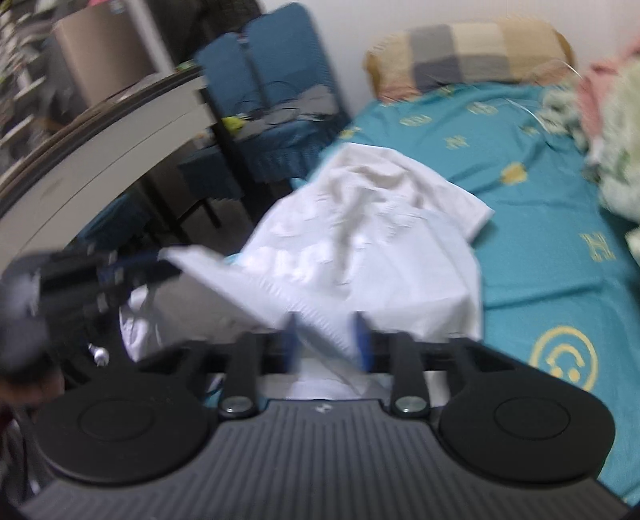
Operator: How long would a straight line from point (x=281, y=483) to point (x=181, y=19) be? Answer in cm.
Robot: Roughly 215.2 centimetres
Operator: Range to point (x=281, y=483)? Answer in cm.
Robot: Roughly 3.6 centimetres
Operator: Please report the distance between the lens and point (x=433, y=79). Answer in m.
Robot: Roughly 0.785 metres
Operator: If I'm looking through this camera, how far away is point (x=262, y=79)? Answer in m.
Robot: Roughly 1.281 metres
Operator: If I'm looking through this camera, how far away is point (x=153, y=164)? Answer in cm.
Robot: Roughly 64.7 centimetres
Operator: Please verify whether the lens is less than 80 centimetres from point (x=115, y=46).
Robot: No
